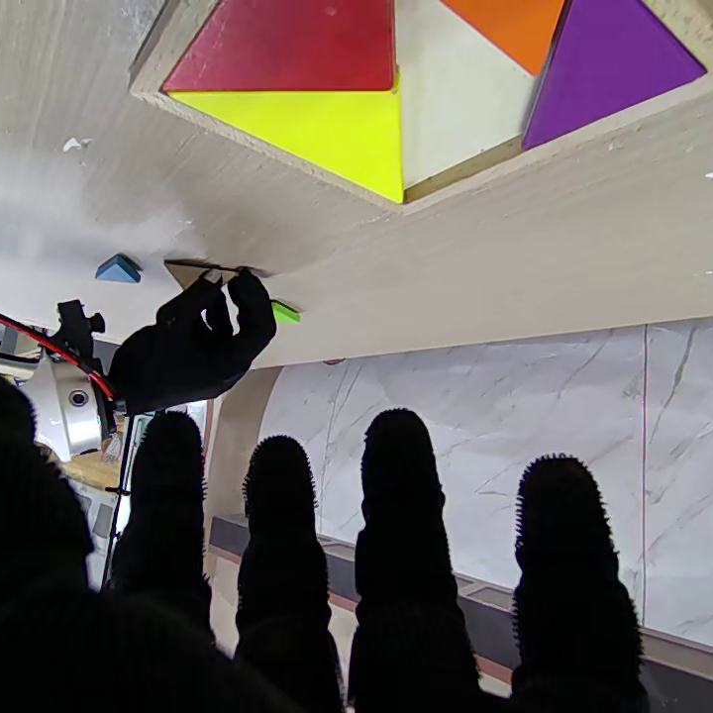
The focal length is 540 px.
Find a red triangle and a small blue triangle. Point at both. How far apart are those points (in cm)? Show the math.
Red triangle: pixel (274, 46), depth ≈ 18.7 cm
Small blue triangle: pixel (116, 270), depth ≈ 50.3 cm
Difference in the image plane ≈ 15.6 cm
Depth difference = 50.3 − 18.7 = 31.6 cm
Total distance = √(difference in the image plane² + depth difference²) = √(15.6² + 31.6²) = 35.2 cm
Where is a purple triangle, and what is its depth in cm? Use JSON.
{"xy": [622, 60], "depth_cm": 17.3}
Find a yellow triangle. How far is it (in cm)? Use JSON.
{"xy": [336, 127], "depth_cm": 22.9}
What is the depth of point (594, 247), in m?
0.336
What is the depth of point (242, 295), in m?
0.458
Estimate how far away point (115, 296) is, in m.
0.625
